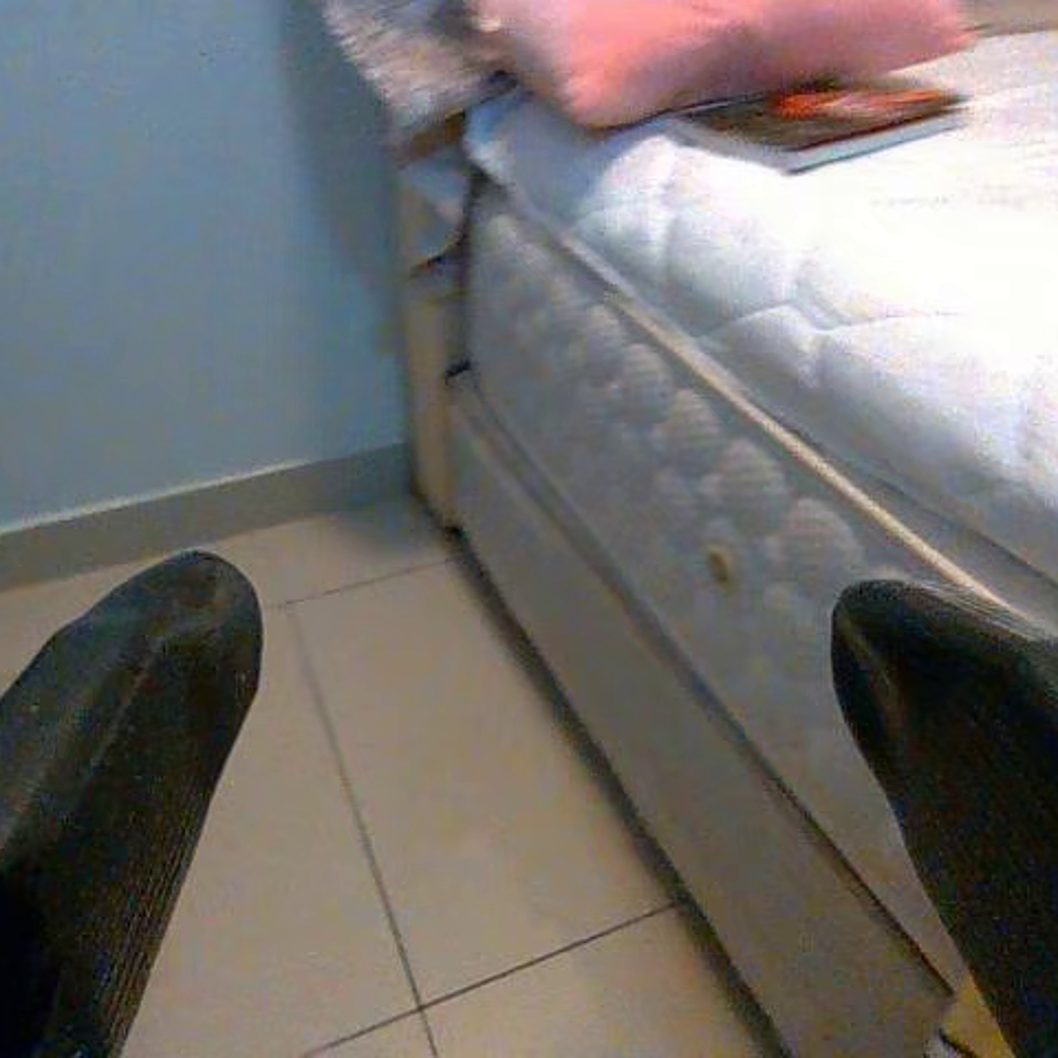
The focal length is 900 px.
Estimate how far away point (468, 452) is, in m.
1.07
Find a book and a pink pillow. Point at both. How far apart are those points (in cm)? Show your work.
Book: pixel (821, 122), depth ≈ 70.7 cm
Pink pillow: pixel (616, 60), depth ≈ 70.5 cm
Difference in the image plane ≈ 16.8 cm
Depth difference = 70.7 − 70.5 = 0.2 cm
Total distance = √(difference in the image plane² + depth difference²) = √(16.8² + 0.2²) = 16.8 cm
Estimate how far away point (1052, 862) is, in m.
0.07
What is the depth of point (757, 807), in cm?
59.7
